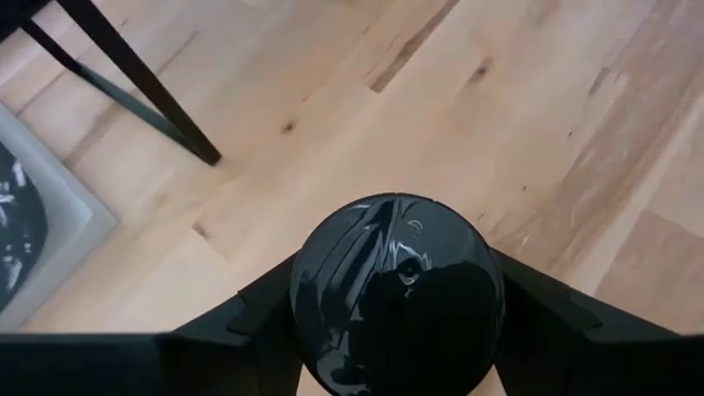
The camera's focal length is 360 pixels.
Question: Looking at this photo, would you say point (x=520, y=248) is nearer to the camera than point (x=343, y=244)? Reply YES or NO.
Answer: NO

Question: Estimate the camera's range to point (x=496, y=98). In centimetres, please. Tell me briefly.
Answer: 24.5 cm.

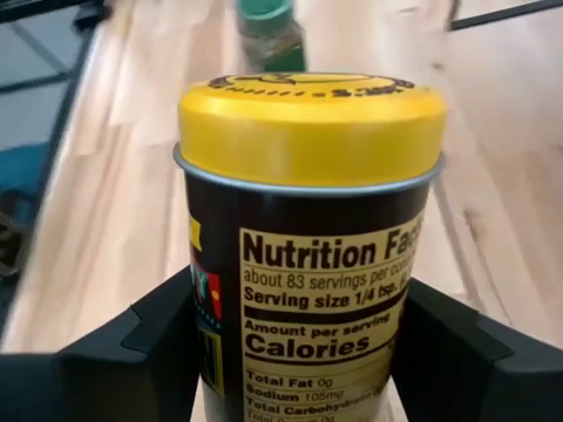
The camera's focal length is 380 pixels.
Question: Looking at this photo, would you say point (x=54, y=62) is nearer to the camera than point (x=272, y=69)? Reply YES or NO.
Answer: NO

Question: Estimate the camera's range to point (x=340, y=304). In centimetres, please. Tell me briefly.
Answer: 6.3 cm.

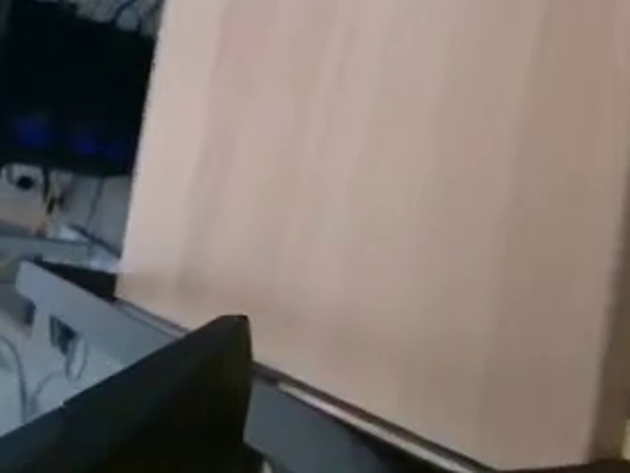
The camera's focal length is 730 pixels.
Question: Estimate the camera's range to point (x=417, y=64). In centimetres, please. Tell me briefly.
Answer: 15.8 cm.

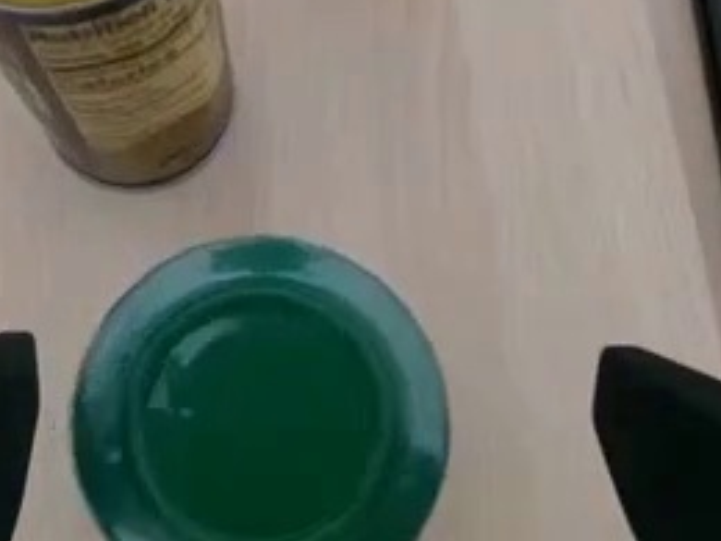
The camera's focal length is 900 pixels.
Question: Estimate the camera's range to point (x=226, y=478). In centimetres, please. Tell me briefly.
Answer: 10.3 cm.

